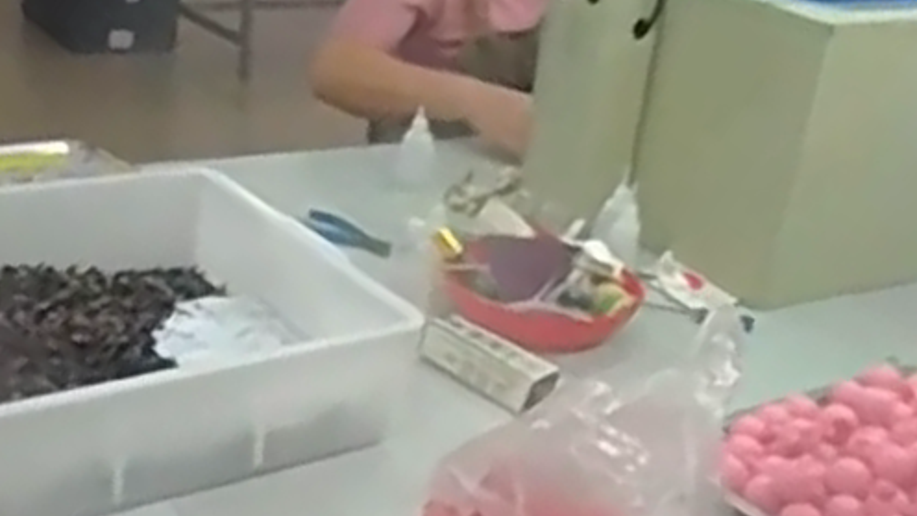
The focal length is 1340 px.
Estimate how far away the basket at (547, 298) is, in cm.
123.3
